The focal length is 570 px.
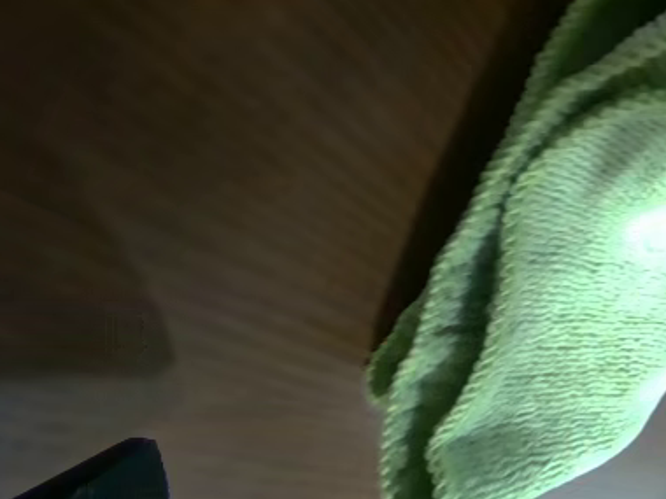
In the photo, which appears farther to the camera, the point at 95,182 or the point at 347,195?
the point at 347,195

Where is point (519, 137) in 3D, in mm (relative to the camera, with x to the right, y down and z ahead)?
(34, -21, 101)

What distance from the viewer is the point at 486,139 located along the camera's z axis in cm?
12.3

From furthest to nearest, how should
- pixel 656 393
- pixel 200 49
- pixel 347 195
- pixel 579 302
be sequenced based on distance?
pixel 656 393 > pixel 579 302 > pixel 347 195 > pixel 200 49

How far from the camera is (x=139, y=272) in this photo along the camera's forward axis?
10.0 centimetres

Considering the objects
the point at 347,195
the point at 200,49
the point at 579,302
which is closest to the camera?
the point at 200,49

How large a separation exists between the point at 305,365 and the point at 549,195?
0.07 metres

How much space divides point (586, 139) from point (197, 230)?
7.1 cm

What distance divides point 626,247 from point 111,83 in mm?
114

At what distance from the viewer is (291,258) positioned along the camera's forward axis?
0.11 meters

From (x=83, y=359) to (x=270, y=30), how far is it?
63 millimetres

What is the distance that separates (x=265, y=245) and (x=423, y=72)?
44mm

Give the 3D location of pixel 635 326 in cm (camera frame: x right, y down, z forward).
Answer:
(8.8, 2.2, 15.4)

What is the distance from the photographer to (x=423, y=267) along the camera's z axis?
0.13 meters

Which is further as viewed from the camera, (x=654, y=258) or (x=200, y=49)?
(x=654, y=258)

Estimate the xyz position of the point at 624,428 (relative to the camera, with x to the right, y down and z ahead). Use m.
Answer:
(0.093, 0.057, 0.167)

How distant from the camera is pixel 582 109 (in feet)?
0.32

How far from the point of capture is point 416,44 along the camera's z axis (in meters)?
0.10

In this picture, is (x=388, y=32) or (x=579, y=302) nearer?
(x=388, y=32)

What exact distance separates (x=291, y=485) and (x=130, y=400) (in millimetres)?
59

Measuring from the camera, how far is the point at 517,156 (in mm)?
102

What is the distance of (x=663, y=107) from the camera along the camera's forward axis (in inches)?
3.84

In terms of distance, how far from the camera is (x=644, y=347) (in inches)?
6.32
